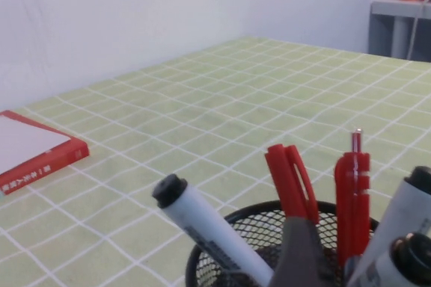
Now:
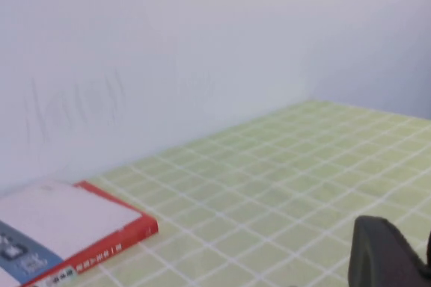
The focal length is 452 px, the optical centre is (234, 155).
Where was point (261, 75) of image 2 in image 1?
[195, 8]
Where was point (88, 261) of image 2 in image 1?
[15, 182]
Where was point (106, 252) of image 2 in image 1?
[34, 174]
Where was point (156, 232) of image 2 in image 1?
[87, 155]
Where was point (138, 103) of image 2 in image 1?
[64, 30]
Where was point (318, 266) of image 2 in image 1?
[250, 176]
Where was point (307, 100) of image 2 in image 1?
[242, 37]
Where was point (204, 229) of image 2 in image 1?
[138, 150]
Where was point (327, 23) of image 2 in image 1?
out of view
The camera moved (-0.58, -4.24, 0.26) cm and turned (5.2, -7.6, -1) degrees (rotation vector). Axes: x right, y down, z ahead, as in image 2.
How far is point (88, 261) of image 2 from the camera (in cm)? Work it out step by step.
Same point in image 1: (15, 182)
Lens distortion: small
Without the rotation = (15, 182) rotated by (-5.2, 7.6, 1) degrees = (83, 218)
Disparity in y = 218 - 261 = -43 px
Pixels from centre = 218 - 155 = 63 px
Depth = (focal length × move down - pixels from centre × move ahead) / disparity = (452 × (-4.24) - 63 × 0.26) / (-43) = (-1916.48 - 16.38) / (-43) = -1932.86 / (-43) = 45.0 cm
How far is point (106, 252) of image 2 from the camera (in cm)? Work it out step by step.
Same point in image 1: (34, 174)
Lens distortion: small
Without the rotation = (34, 174) rotated by (-5.2, 7.6, 1) degrees = (100, 211)
Disparity in y = 211 - 252 = -41 px
Pixels from centre = 211 - 155 = 56 px
Depth = (focal length × move down - pixels from centre × move ahead) / disparity = (452 × (-4.24) - 56 × 0.26) / (-41) = (-1916.48 - 14.56) / (-41) = -1931.04 / (-41) = 47.1 cm
